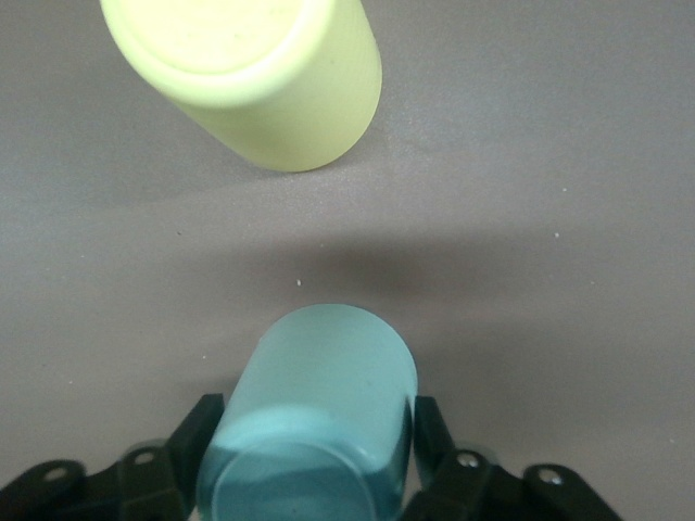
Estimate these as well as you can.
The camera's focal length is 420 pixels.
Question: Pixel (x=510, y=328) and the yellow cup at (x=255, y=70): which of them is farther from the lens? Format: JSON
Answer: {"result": "pixel (x=510, y=328)"}

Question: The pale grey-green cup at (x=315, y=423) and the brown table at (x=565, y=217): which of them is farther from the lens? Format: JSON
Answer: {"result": "brown table"}

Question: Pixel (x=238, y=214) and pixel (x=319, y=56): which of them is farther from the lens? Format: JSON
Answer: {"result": "pixel (x=238, y=214)"}

